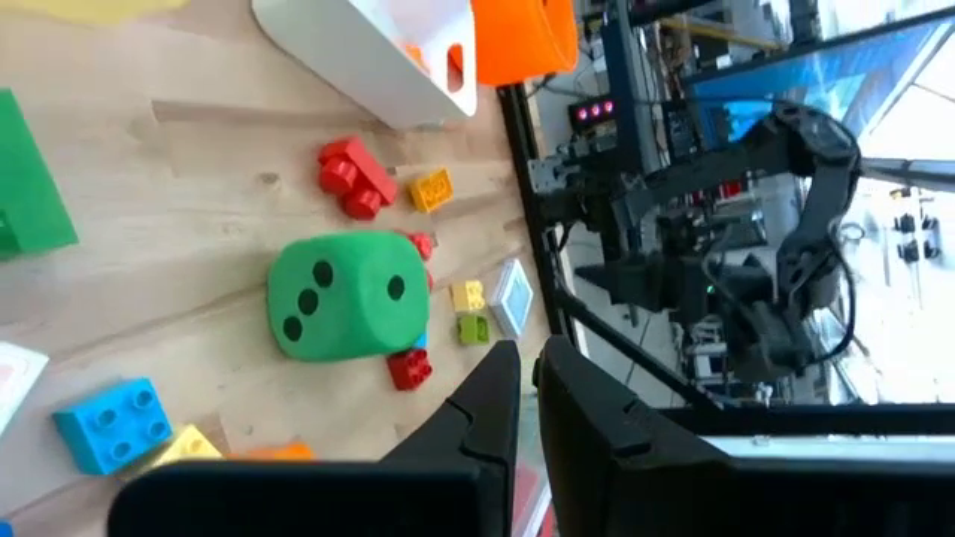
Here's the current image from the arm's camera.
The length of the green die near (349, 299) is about 104 mm.
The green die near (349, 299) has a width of 74 mm.
